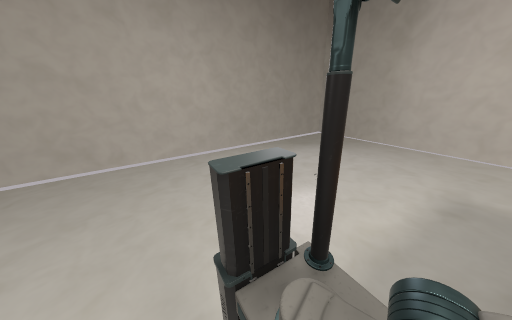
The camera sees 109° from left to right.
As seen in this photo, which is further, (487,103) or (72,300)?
(487,103)

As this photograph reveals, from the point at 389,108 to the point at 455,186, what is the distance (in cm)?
275.1

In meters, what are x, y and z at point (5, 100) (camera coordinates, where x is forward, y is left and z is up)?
(2.938, 4.019, 0.955)

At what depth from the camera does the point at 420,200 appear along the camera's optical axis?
7.976 feet

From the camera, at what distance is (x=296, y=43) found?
541.8 centimetres

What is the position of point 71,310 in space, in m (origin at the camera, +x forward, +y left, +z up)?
(1.283, 1.293, -1.055)

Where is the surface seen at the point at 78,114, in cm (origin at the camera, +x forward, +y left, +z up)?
(342.1, 331.6, 85.0)

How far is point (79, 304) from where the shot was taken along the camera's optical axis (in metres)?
1.319

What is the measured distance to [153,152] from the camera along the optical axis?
13.931ft

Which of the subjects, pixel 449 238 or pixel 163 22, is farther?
pixel 163 22

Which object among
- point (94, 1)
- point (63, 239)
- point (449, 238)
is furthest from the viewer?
point (94, 1)

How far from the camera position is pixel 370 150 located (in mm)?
4544

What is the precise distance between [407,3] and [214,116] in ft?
16.776

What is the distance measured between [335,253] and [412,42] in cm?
517.0

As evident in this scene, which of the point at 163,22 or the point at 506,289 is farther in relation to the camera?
the point at 163,22

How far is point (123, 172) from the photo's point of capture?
365.9 centimetres

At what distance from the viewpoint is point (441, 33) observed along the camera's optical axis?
3.760 metres

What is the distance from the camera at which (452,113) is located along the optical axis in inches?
151.57

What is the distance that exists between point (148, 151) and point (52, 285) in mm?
3092

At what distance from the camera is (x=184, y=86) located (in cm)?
420.4

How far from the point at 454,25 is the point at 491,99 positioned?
1601 mm

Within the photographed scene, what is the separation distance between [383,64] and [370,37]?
0.836 m

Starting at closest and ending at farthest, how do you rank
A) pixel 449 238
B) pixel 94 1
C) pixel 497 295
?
pixel 497 295
pixel 449 238
pixel 94 1
